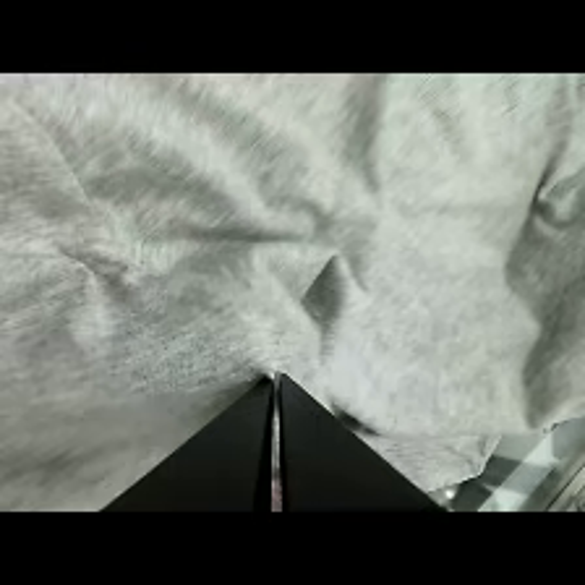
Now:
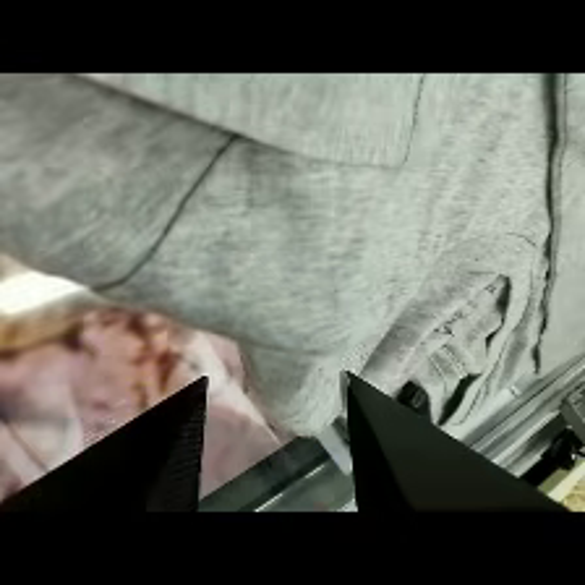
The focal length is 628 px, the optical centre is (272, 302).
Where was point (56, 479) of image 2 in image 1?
on the gripper
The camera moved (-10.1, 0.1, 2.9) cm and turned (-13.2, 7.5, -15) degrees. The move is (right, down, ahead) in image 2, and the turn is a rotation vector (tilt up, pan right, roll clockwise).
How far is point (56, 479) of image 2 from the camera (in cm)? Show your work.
Same point in image 1: it moves with the camera, so can't triangulate
Depth by eye ≈ 11.1 cm
